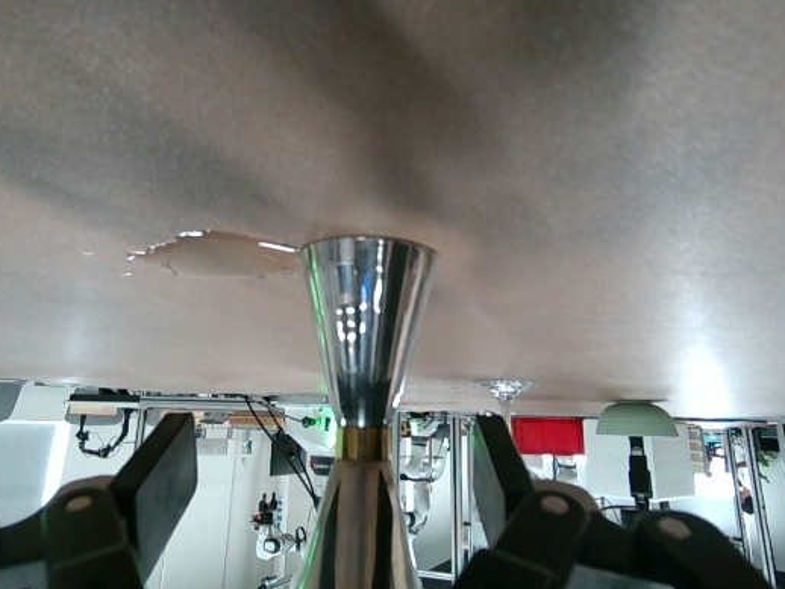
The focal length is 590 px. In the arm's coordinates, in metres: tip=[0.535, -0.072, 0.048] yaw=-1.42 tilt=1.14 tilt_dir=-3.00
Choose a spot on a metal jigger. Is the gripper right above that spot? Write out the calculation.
Metal jigger: pixel (367, 323)
Going straight down, the gripper lands at: (334, 410)
Offset right in the picture ~ 0.010 m
Offset up in the picture ~ 0.018 m
Picture right, in the arm's axes = (cos(yaw), sin(yaw)) = (cos(-1.42), sin(-1.42)) = (0.150, -0.989)
Picture up, in the arm's axes = (-sin(yaw), cos(yaw)) = (0.989, 0.150)
Move = offset right * picture right + offset up * picture up = 0.010 * (0.150, -0.989) + 0.018 * (0.989, 0.150) = (0.019, -0.007) m
Goal = tip + move = (0.535, -0.072) + (0.019, -0.007) = (0.554, -0.079) m
Length of the move = sqrt(0.019**2 + (-0.007)**2) = 0.02025 m
Lined up (within 0.02 m)? 0.02025 >= 0.02, so no
